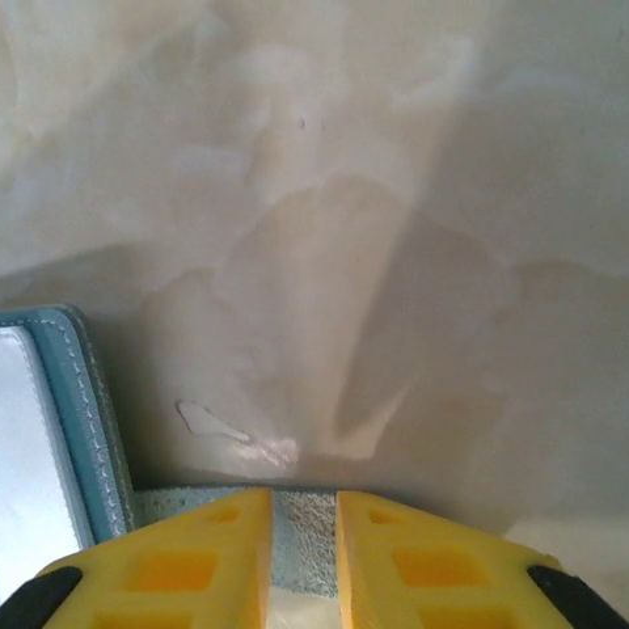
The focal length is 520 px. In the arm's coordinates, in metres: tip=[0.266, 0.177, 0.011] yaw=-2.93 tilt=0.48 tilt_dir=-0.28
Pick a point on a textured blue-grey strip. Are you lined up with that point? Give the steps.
Textured blue-grey strip: at (307, 516)
Where the gripper would land: (318, 504)
Error right in the image ~ -0.002 m
Error up in the image ~ -0.003 m
Image right, in the arm's axes = (cos(yaw), sin(yaw)) = (cos(-2.93), sin(-2.93)) = (-0.978, -0.210)
Image up, in the arm's axes = (-sin(yaw), cos(yaw)) = (0.210, -0.978)
Move = error right * image right + error up * image up = -0.002 * (-0.978, -0.210) + (-0.003) * (0.210, -0.978) = (0.001, 0.003) m
Goal = tip + move = (0.266, 0.177) + (0.001, 0.003) = (0.267, 0.180) m
Distance to move = sqrt(0.001**2 + 0.003**2) = 0.003 m
Lined up (within 0.02 m)? 0.003 < 0.02, so yes
